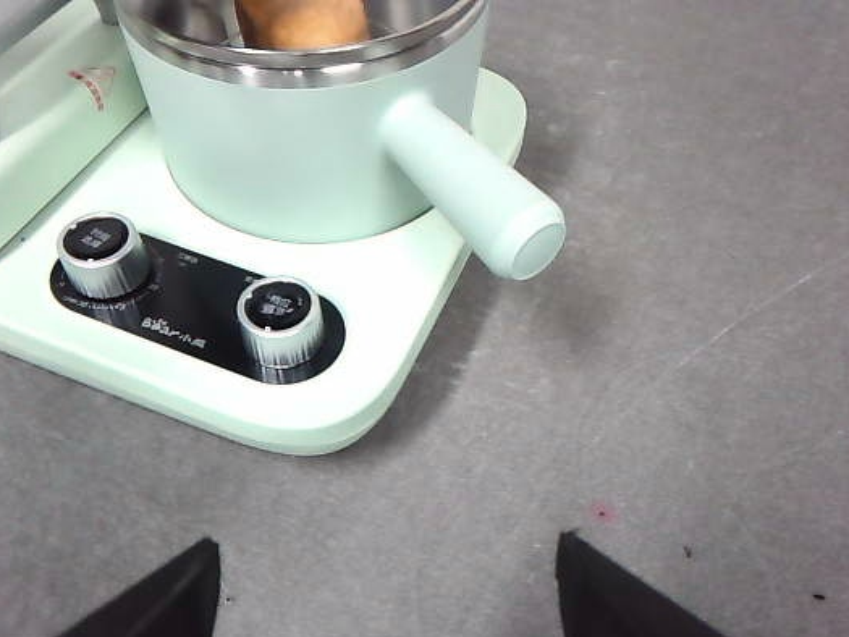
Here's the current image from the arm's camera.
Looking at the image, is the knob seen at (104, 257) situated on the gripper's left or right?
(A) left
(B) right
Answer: A
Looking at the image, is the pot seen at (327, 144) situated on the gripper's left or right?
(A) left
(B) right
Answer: A
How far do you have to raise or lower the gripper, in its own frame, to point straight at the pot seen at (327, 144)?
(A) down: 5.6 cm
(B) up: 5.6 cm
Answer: B
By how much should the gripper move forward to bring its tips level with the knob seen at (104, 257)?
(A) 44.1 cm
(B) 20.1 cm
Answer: B
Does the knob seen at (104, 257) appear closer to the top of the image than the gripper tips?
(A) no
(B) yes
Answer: B
